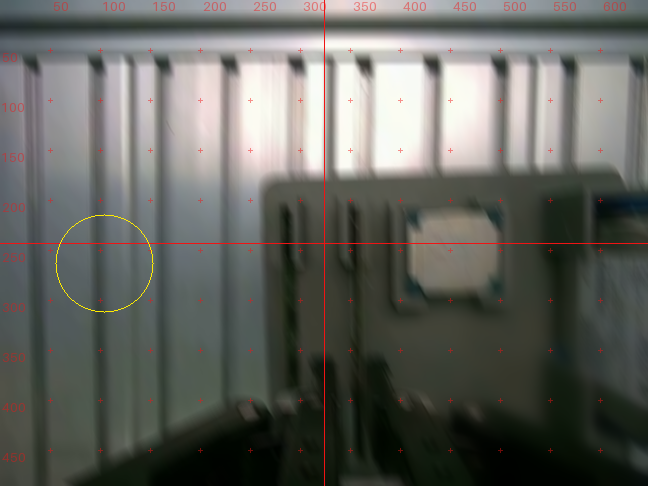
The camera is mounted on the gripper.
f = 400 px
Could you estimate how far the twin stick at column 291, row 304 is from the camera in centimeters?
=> Looking through the camera, the twin stick at column 291, row 304 is about 22.4 centimetres away.
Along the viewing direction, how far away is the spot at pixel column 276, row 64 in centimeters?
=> The range from the camera to the spot at pixel column 276, row 64 is 23.4 centimetres.
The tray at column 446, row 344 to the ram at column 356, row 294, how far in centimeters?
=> A string stretched from the tray at column 446, row 344 to the ram at column 356, row 294 would measure 6.2 centimetres.
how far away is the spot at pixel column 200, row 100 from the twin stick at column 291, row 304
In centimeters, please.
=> The distance from the twin stick at column 291, row 304 to the spot at pixel column 200, row 100 is 13.2 centimetres.
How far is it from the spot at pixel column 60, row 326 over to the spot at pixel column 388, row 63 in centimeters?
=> The Euclidean distance from the spot at pixel column 60, row 326 to the spot at pixel column 388, row 63 measures 25.3 centimetres.
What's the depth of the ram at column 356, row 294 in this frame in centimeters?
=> The z-distance from the camera to the ram at column 356, row 294 is 21.5 centimetres.
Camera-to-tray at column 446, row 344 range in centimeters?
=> The distance between the camera and the tray at column 446, row 344 comes out to 22.8 centimetres.
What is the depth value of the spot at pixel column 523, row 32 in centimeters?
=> The depth of the spot at pixel column 523, row 32 is 23.2 centimetres.
